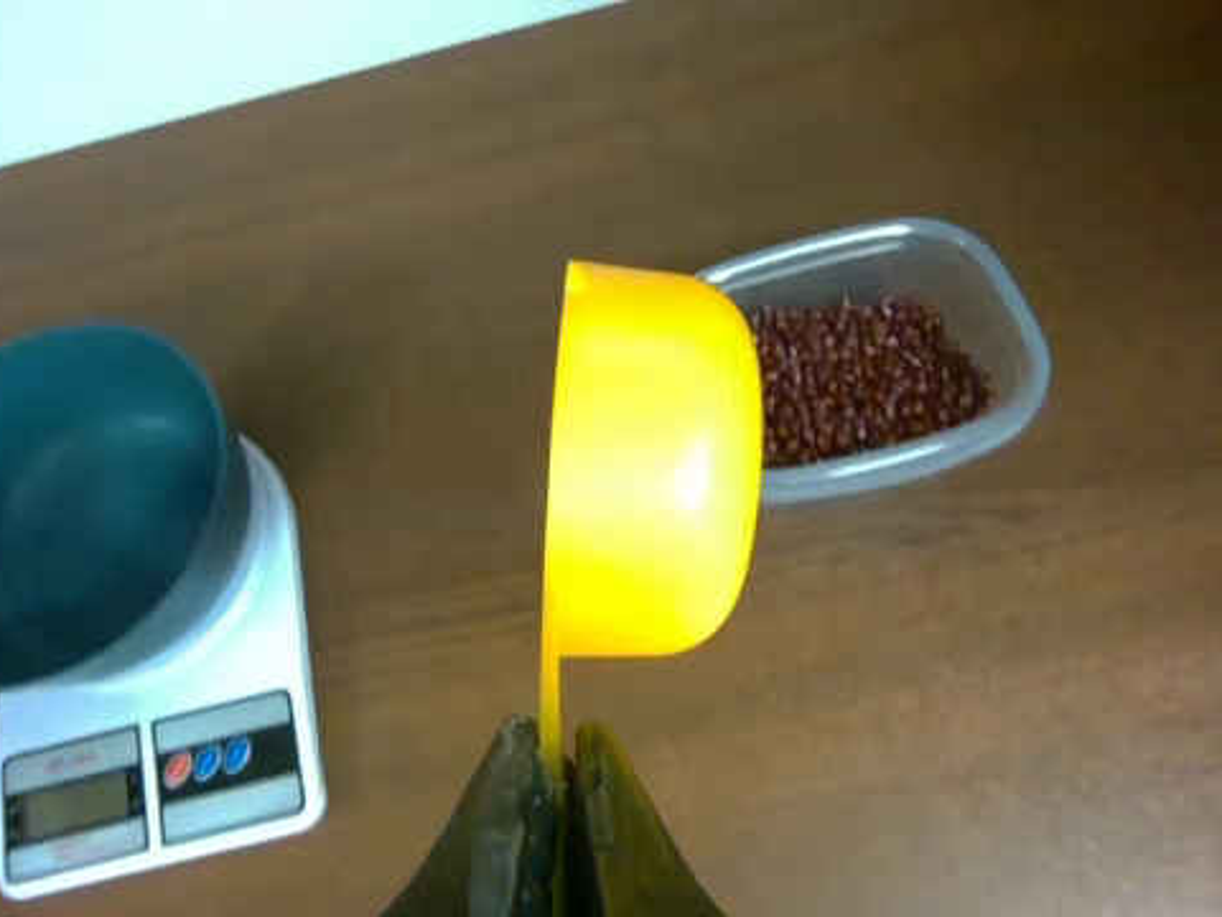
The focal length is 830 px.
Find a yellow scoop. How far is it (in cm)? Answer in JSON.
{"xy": [655, 421], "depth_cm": 10.1}
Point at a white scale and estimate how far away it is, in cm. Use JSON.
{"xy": [156, 773], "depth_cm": 37.8}
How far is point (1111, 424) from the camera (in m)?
0.409
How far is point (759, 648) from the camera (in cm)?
38.6
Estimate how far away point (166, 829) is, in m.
0.370
